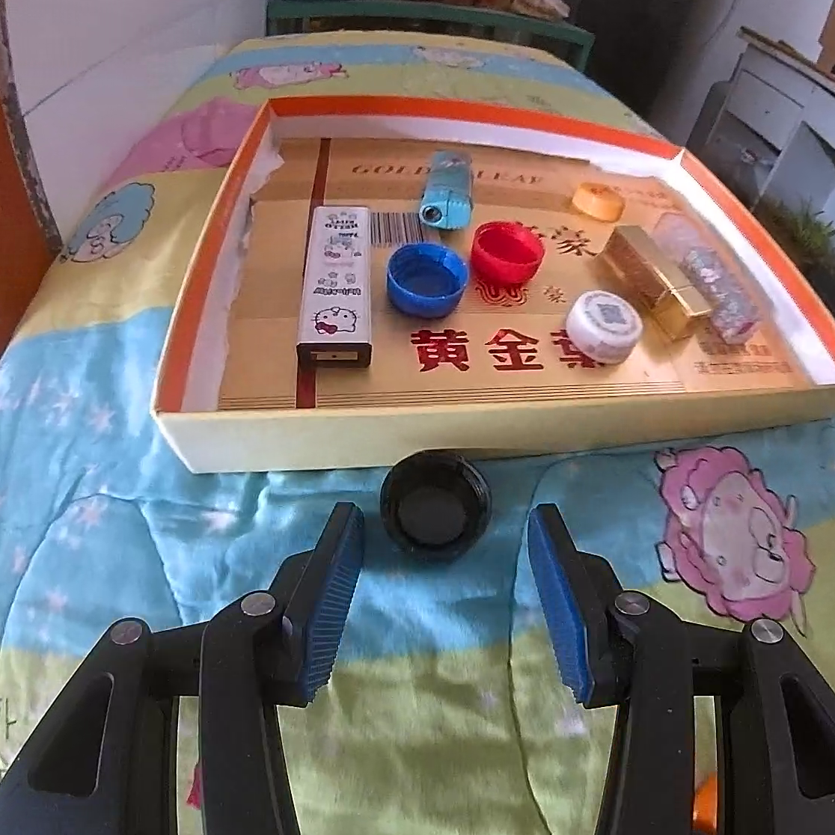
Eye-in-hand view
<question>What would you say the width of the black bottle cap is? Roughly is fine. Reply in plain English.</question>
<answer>Somewhere near 3cm.</answer>
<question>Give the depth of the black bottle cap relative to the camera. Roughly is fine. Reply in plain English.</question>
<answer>Approximately 12cm.</answer>
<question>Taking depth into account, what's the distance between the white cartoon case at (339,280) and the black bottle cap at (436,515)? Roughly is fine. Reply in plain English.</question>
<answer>Estimated: 9cm.</answer>
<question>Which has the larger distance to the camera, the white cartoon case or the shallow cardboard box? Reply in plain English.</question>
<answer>The white cartoon case is the more distant one.</answer>
